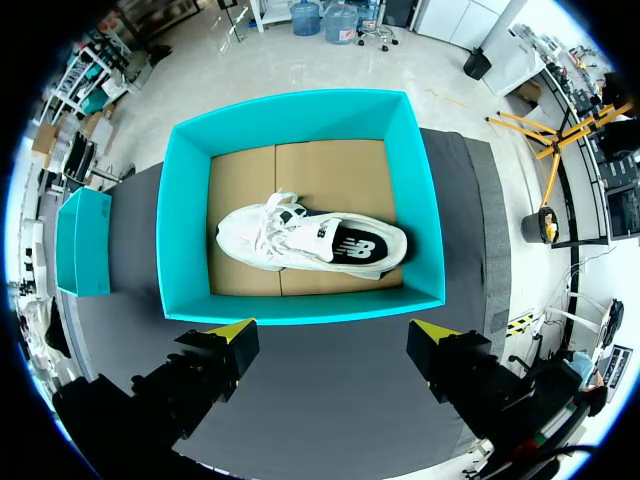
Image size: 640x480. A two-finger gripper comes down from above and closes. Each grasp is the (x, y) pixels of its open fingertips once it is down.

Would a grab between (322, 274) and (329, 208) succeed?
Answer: Yes

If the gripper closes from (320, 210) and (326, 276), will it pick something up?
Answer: Yes

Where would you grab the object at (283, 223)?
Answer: [[312, 274], [323, 207]]

